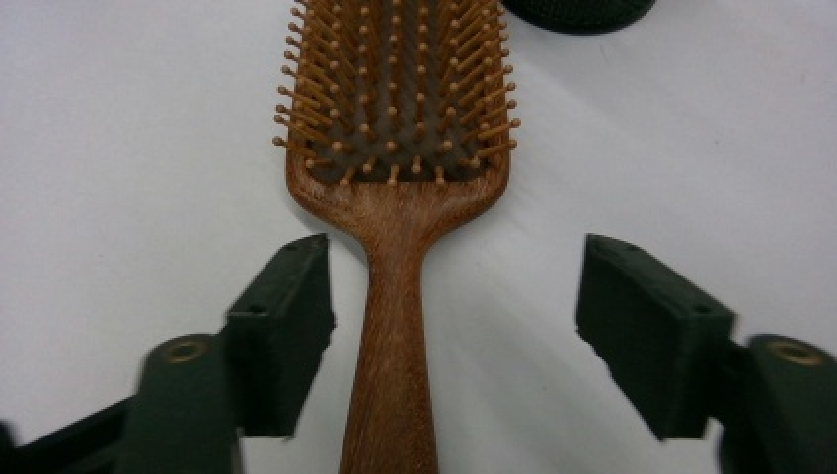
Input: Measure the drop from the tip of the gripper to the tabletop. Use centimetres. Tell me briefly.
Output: The drop is 4.4 cm.
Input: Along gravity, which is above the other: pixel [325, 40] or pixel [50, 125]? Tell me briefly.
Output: It's pixel [325, 40].
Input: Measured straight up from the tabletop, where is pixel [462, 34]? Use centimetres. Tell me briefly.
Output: It's 2.8 cm up.
